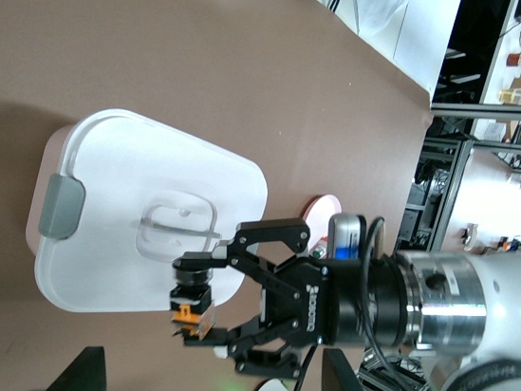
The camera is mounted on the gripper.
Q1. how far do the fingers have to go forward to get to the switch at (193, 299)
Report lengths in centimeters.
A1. That'd be 15.7 centimeters.

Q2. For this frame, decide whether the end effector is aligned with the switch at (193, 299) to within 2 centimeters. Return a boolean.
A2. False

